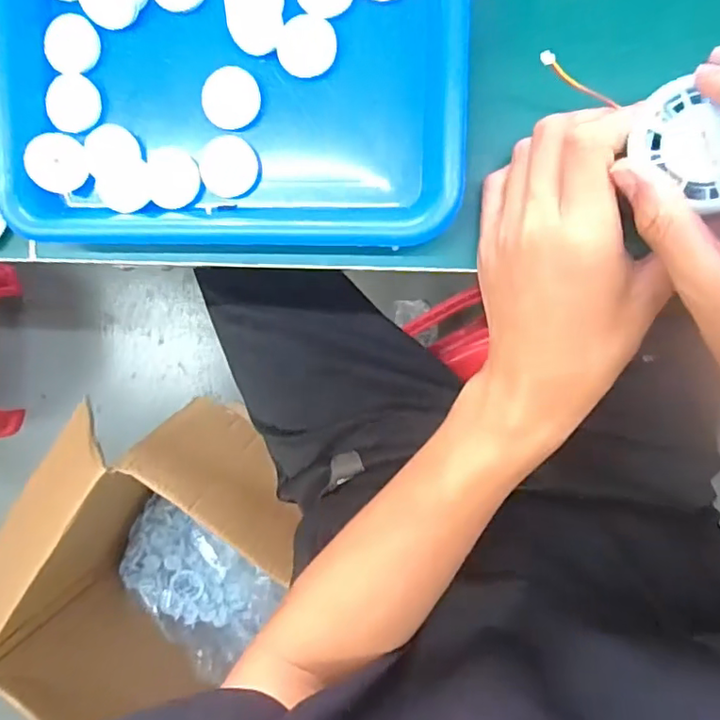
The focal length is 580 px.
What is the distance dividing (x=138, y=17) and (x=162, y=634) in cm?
100.6

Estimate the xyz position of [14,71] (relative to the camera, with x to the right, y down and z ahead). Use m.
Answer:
(-0.190, -0.159, 0.312)

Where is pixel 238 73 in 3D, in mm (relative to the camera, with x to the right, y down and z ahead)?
(-65, -155, 304)

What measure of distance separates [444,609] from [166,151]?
322mm

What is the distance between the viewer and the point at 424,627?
0.36 metres

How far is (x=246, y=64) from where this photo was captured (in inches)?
11.96

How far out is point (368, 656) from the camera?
34.1 cm

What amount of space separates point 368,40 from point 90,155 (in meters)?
0.17

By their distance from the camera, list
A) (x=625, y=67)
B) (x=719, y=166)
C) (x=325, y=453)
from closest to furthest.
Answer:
(x=719, y=166) < (x=625, y=67) < (x=325, y=453)

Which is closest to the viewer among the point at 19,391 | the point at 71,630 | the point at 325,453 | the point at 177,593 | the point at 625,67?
the point at 625,67

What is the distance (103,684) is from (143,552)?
199mm

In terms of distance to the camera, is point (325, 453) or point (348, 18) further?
point (325, 453)

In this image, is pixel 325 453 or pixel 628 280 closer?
pixel 628 280

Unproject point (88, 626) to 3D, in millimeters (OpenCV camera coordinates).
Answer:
(-435, 424, 952)

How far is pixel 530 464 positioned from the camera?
284 mm

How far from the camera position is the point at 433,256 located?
32.1 cm

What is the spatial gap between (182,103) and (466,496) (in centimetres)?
26.0

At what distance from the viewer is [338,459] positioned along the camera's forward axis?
19.31 inches

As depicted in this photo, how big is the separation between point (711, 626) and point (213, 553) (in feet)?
2.58

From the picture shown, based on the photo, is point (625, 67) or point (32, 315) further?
point (32, 315)

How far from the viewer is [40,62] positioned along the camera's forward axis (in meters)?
0.32

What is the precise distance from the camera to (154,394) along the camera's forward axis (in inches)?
44.92

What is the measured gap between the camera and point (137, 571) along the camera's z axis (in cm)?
103.9
